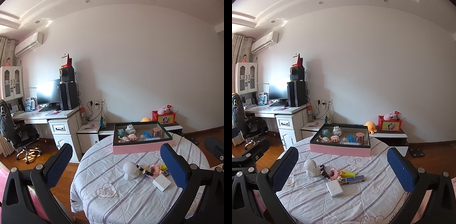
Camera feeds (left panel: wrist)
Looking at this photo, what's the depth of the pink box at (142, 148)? That's 0.4 meters.
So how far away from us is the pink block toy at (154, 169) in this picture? Depth: 0.3 meters.
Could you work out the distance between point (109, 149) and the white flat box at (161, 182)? Approximately 0.3 meters.
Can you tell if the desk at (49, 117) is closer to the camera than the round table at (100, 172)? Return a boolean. false
